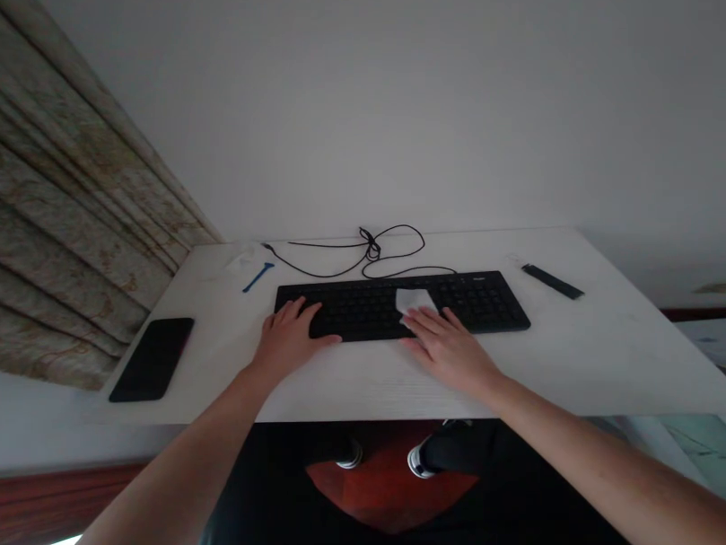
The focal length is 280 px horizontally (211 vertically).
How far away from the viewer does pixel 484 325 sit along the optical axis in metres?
0.467

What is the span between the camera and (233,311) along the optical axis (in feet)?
1.686

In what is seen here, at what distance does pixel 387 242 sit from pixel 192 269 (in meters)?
0.425

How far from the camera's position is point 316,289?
0.519m

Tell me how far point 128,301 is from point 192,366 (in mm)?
191

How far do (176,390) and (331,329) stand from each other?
0.256 meters

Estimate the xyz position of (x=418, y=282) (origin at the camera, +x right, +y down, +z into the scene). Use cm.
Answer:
(10.2, 2.2, 52.3)

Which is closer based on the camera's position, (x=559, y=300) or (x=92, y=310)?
(x=92, y=310)

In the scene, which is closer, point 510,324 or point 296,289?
point 510,324

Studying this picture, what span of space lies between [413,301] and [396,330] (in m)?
0.071

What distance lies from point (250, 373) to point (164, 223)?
42.3cm

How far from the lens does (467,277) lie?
52.7 cm

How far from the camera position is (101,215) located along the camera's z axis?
402 millimetres

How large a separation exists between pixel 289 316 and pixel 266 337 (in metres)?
0.052

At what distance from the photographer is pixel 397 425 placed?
2.951ft

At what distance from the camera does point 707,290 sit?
2.920ft

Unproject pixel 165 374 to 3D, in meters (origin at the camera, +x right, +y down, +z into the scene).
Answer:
(-0.306, 0.208, 0.445)

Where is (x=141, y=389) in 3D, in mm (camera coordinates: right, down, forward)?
(-329, 230, 428)

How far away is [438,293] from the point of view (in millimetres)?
500

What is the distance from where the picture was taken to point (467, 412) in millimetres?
367
